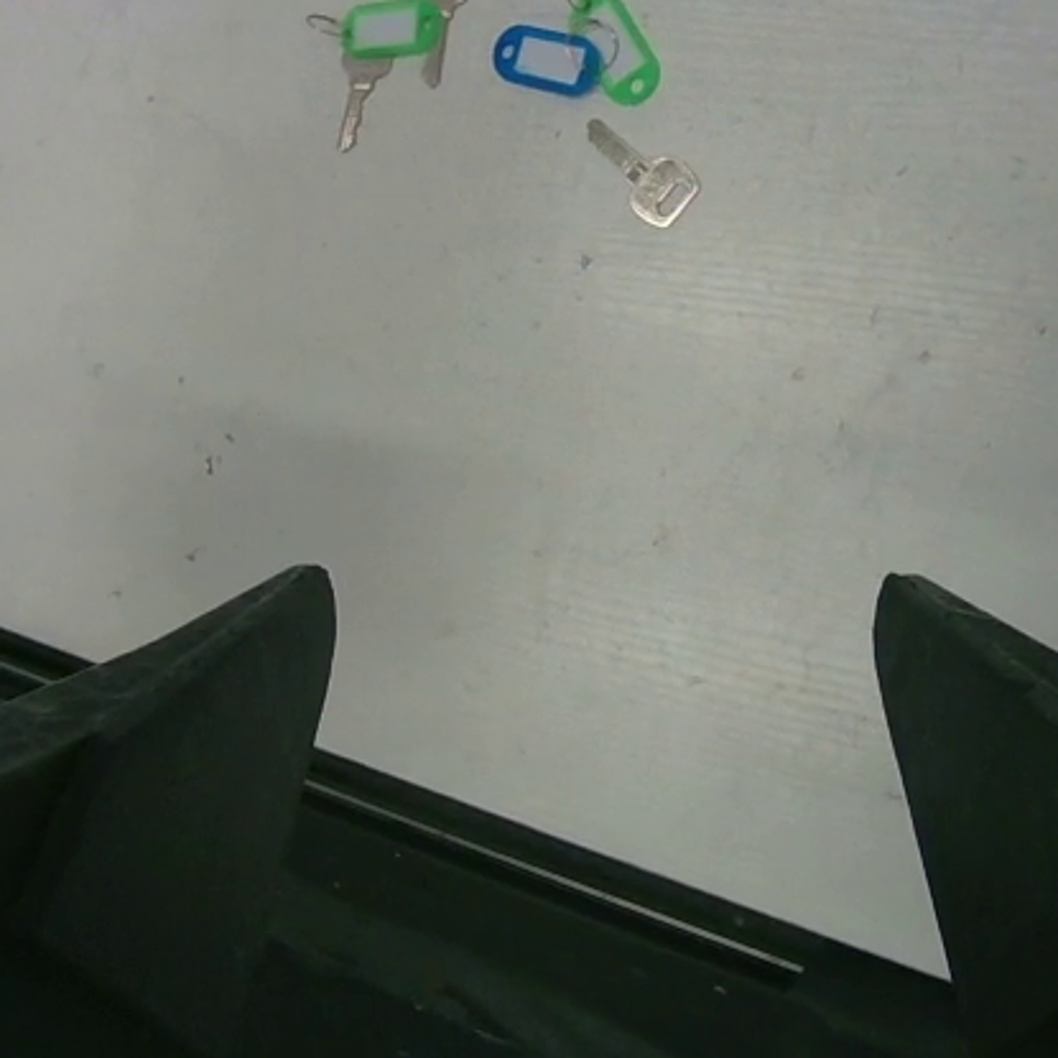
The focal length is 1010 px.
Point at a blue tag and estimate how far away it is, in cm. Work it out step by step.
Location: (539, 59)
Edge pixels: (540, 90), (554, 31)
Size in pixels = √((554 - 540)² + (90 - 31)²) = 61 px
Real size ≈ 2.4 cm
Distance = focal length × real size / size in pixels = 1010 × 2.4 / 61 = 39.7 cm
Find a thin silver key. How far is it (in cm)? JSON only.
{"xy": [664, 182], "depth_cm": 37.4}
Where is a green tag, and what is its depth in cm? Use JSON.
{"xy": [381, 29], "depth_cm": 41.8}
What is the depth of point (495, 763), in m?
0.399
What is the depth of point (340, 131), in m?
0.426
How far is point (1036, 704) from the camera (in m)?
0.093
